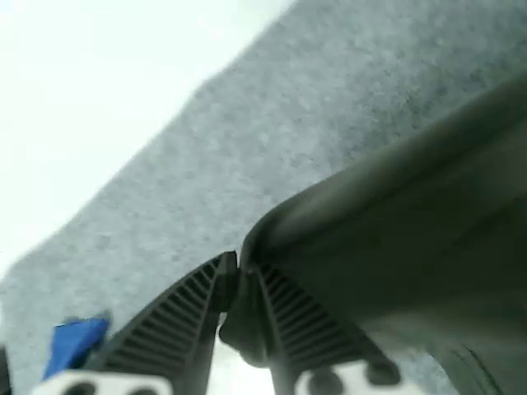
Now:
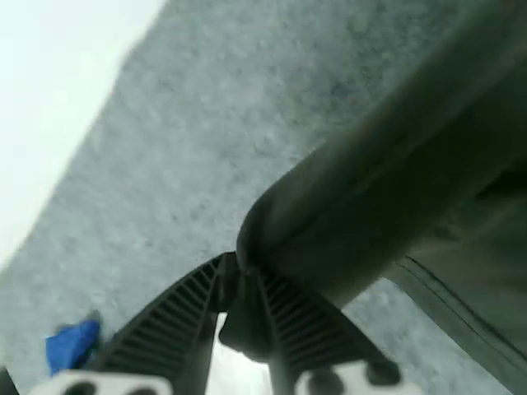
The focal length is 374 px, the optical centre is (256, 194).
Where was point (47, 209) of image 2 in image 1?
[91, 204]
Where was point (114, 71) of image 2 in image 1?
[187, 95]
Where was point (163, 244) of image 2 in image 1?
[190, 261]
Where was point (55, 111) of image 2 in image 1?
[124, 119]
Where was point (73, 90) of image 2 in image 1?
[146, 104]
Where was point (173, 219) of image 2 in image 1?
[206, 239]
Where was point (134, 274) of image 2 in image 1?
[155, 283]
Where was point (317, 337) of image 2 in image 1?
on the gripper
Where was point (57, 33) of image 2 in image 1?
[145, 53]
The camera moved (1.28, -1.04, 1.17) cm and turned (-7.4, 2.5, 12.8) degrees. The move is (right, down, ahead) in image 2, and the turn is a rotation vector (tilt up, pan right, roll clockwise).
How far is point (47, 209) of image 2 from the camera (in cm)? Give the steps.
In image 1: (91, 204)
Lens distortion: small
Without the rotation = (91, 204) rotated by (7.4, -2.5, -12.8) degrees = (73, 195)
Shift in x = 73 − 47 = 26 px
Pixels from centre = 73 − 256 = -183 px
Depth = (focal length × move right − pixels from centre × move ahead) ÷ shift = (374 × 1.28 − (-183) × 1.17) ÷ 26 = (478.72 − (-214.11)) ÷ 26 = 692.83 ÷ 26 = 26.6 cm
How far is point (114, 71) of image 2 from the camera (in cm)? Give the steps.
In image 1: (187, 95)
Lens distortion: small
Without the rotation = (187, 95) rotated by (7.4, -2.5, -12.8) degrees = (140, 61)
Shift in x = 140 − 114 = 26 px
Pixels from centre = 140 − 256 = -116 px
Depth = (focal length × move right − pixels from centre × move ahead) ÷ shift = (374 × 1.28 − (-116) × 1.17) ÷ 26 = (478.72 − (-135.72)) ÷ 26 = 614.44 ÷ 26 = 23.6 cm
